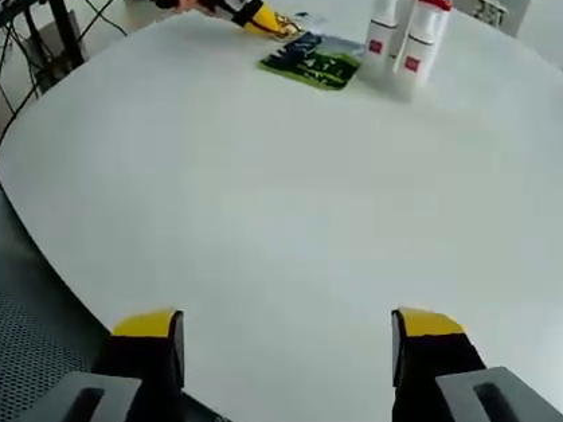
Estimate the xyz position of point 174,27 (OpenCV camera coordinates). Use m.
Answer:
(-0.199, -0.329, 0.412)

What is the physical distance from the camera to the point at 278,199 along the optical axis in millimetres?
217

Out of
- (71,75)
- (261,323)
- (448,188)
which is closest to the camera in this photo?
(261,323)

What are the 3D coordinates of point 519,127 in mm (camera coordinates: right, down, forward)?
(347, -114, 293)

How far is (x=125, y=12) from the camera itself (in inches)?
54.62

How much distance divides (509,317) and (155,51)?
21.26 inches

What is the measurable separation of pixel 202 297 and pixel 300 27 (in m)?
0.434

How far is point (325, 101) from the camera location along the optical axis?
286 millimetres

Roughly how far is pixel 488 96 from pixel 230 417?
49.7cm

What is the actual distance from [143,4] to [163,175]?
3819mm

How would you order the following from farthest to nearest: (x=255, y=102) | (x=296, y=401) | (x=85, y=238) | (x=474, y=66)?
(x=474, y=66), (x=255, y=102), (x=85, y=238), (x=296, y=401)

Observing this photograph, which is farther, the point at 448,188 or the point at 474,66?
the point at 474,66

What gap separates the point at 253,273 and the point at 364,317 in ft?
0.257

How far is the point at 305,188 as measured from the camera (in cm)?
22.3

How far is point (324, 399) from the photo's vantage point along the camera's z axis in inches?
5.52

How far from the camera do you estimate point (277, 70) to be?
1.044 feet

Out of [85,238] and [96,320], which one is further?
[85,238]

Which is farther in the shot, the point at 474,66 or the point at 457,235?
the point at 474,66

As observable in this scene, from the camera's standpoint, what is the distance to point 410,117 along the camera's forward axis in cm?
27.9

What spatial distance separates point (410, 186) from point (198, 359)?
0.210 metres

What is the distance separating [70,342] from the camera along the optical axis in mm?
146

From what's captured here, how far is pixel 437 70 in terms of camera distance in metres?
0.350

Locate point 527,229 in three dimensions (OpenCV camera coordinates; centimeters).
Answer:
(24.2, 2.4, 20.3)
